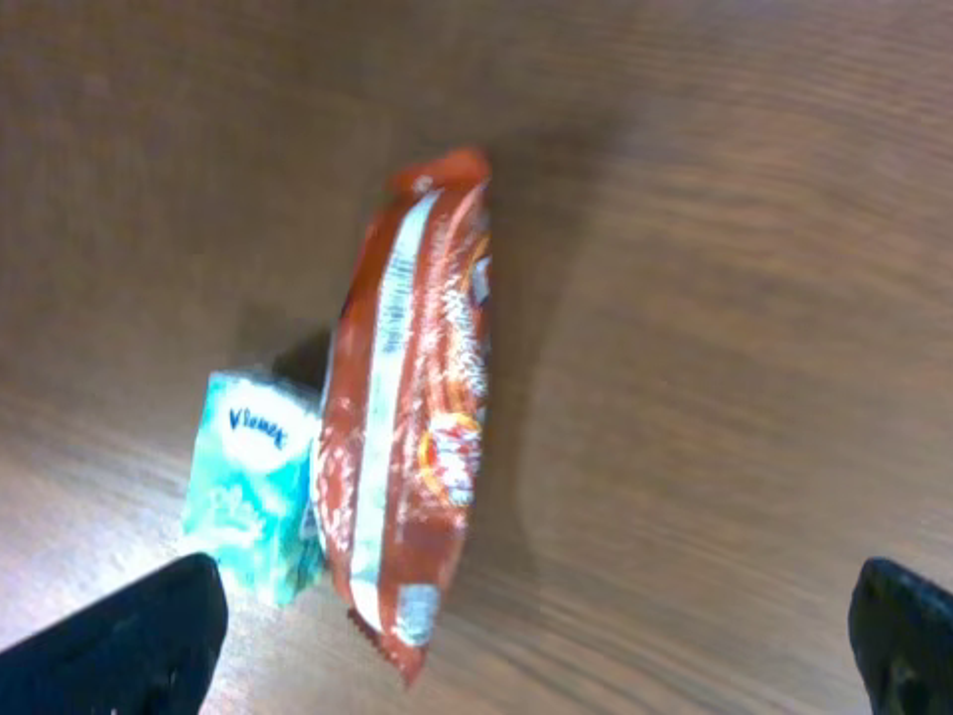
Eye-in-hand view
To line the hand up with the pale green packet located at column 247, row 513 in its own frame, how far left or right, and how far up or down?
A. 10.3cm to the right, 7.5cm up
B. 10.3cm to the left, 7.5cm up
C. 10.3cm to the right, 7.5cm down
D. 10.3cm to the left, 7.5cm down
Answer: D
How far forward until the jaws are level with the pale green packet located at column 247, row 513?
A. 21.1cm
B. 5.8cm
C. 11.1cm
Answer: C
